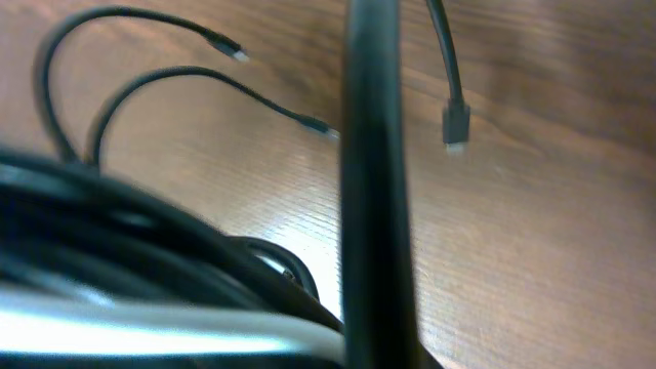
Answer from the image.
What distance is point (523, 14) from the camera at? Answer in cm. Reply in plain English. It's about 23.0 cm away.
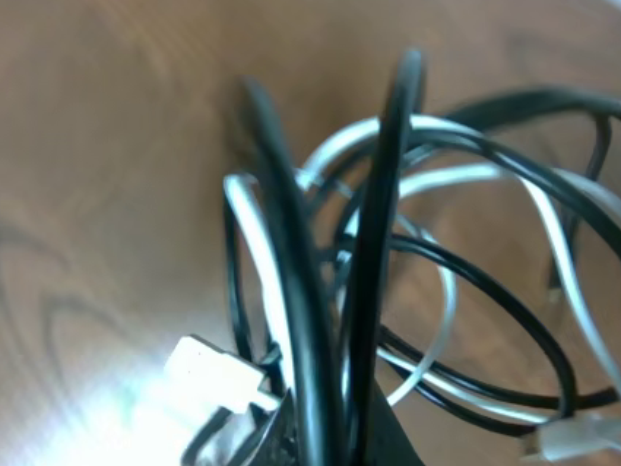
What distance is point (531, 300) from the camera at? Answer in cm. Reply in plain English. It's about 38.0 cm away.
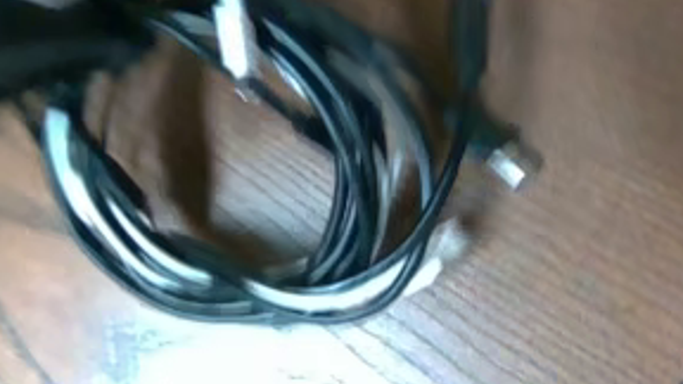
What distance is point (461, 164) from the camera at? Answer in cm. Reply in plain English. It's about 27.1 cm away.
